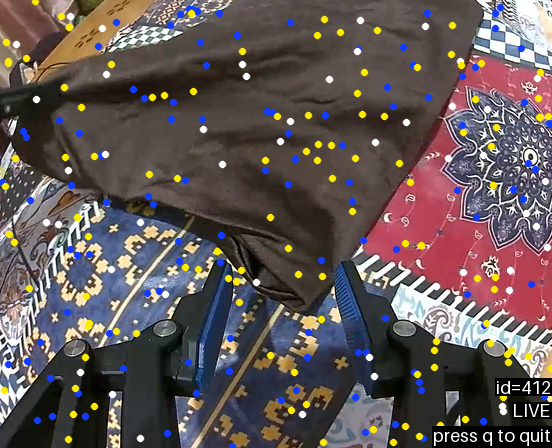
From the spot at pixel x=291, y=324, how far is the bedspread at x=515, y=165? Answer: My estimate is 17 centimetres.
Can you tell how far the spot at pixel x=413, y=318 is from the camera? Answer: 15 centimetres or so.
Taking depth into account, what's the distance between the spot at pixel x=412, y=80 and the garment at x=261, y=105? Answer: Best guess: 10 centimetres.
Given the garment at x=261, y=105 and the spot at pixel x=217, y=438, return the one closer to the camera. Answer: The spot at pixel x=217, y=438 is the nearer one.
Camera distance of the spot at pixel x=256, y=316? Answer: 15 centimetres from the camera.
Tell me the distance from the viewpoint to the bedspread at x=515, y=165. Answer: The camera is 15 centimetres from the bedspread at x=515, y=165.
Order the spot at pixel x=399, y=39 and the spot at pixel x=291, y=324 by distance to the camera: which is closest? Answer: Pretty sure it's the spot at pixel x=291, y=324.
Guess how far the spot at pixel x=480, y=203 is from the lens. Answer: Depth: 16 centimetres.
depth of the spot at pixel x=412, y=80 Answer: I'd say 17 centimetres.
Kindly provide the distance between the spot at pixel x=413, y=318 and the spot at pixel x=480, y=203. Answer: The distance is about 8 centimetres.
